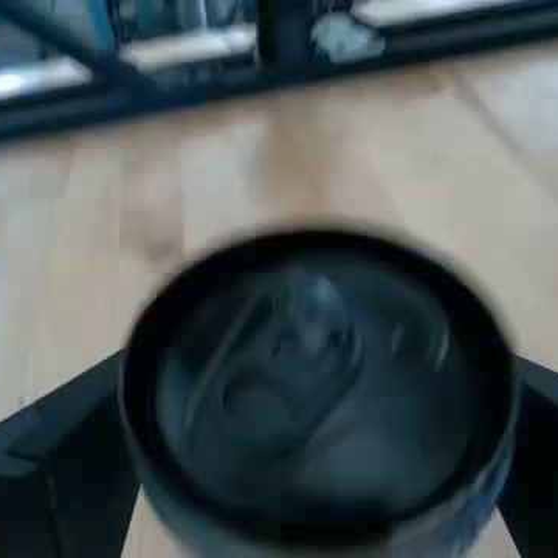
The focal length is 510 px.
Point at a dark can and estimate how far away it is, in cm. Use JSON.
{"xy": [320, 396], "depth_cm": 7.7}
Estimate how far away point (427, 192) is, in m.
0.34
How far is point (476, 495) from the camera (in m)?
0.07
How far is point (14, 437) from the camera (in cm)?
6.4
